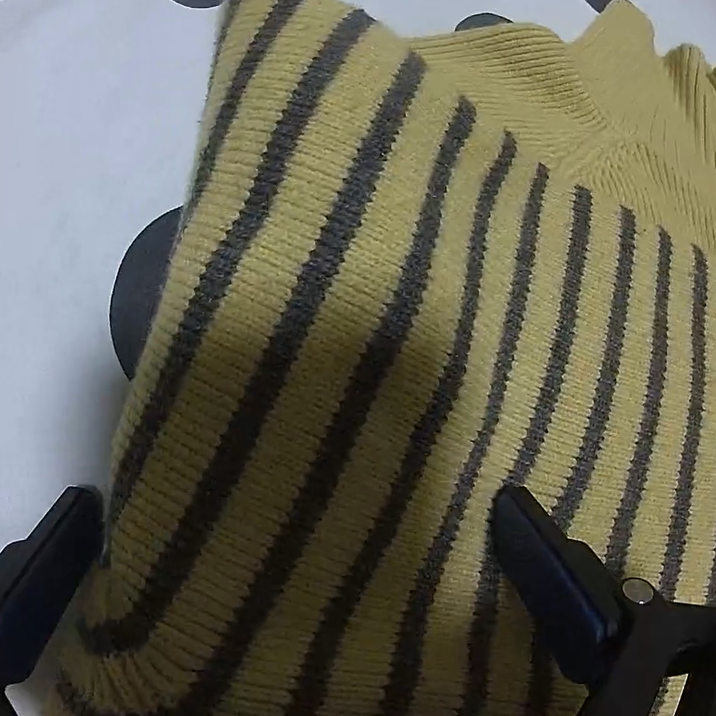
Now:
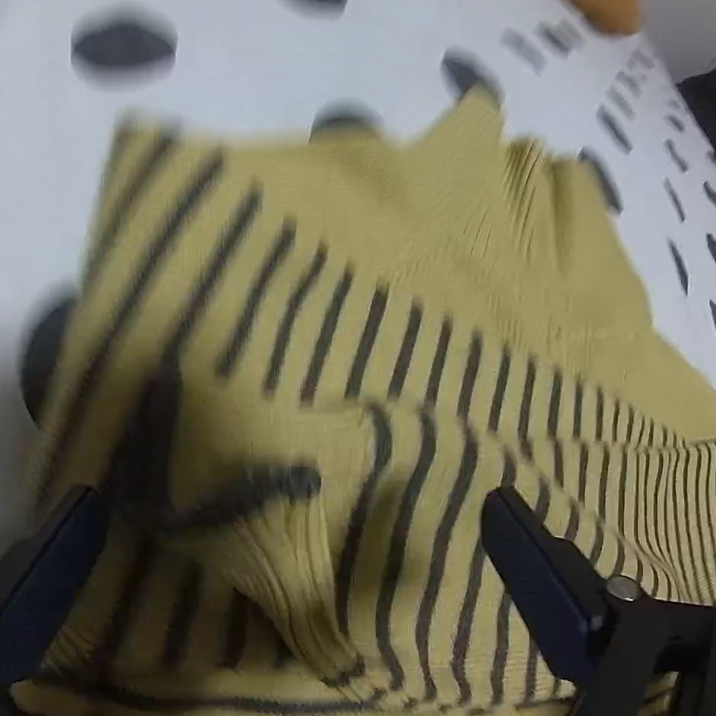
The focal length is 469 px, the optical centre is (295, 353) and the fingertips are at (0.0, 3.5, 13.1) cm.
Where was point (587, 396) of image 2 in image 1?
out of view
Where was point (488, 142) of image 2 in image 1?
[646, 49]
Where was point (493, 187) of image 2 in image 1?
[664, 94]
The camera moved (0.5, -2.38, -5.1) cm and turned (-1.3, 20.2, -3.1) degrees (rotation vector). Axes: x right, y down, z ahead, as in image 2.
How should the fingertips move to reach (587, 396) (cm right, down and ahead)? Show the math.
Match in image 1: out of view, so can't triangulate
Depth ≈ 22.6 cm
Right of the camera ≈ 16.4 cm
Down from the camera ≈ 2.4 cm
From the fingertips = (right, down, depth) − fingertips = (16.4, 2.4, 22.6) − (0.0, 3.5, 13.1) = (16.4, -1.1, 9.5) cm
If I closed now, would that point be between the fingertips? no
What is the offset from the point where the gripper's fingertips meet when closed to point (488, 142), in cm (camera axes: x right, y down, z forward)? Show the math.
Match in image 1: (646, 49)
Lens distortion: too large to triangulate
Depth ≈ 26.2 cm
Right of the camera ≈ 12.5 cm
Down from the camera ≈ -13.6 cm
From the fingertips = (right, down, depth) − fingertips = (12.5, -13.6, 26.2) − (0.0, 3.5, 13.1) = (12.5, -17.1, 13.1) cm
If I closed now, would that point be between the fingertips? no
